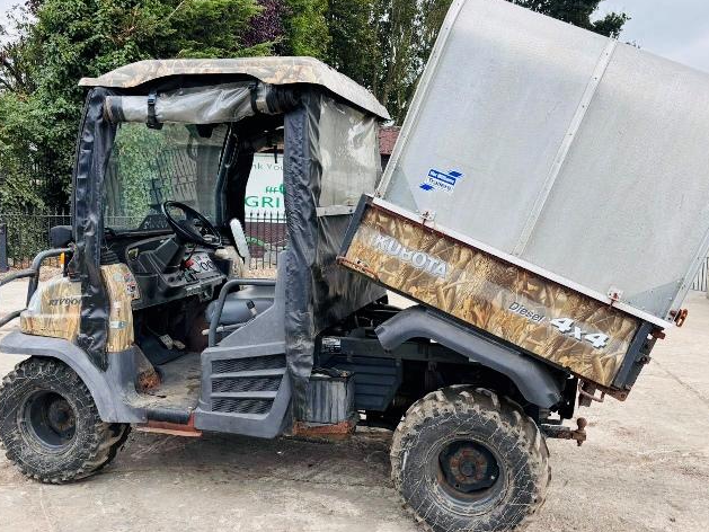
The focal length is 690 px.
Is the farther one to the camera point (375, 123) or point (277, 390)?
point (375, 123)

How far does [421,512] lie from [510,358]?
1.00 m

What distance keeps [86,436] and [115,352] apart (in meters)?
0.56

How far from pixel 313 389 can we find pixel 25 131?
1191 centimetres

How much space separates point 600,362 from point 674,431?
2883 millimetres

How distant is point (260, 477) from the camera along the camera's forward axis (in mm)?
4492

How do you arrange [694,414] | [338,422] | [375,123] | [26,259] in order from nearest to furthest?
1. [338,422]
2. [375,123]
3. [694,414]
4. [26,259]

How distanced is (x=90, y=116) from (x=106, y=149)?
0.64ft

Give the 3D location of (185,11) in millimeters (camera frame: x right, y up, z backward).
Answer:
(-3515, 5287, -14334)

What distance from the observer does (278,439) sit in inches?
203

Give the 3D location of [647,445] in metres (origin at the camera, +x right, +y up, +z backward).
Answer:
(2.28, -1.40, -5.34)

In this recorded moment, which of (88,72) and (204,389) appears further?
(88,72)

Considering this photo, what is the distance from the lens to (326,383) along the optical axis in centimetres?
394

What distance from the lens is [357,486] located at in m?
4.41

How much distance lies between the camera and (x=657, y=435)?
5.57m

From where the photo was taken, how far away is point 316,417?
397 centimetres

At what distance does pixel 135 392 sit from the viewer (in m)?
4.25

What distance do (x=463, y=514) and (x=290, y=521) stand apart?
981 millimetres

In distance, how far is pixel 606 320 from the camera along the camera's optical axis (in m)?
3.34

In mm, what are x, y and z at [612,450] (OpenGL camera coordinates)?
(1965, -1403, -5226)

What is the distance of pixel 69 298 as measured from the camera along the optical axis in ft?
13.5

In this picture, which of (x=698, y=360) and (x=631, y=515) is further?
(x=698, y=360)

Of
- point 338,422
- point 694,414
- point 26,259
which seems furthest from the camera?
point 26,259
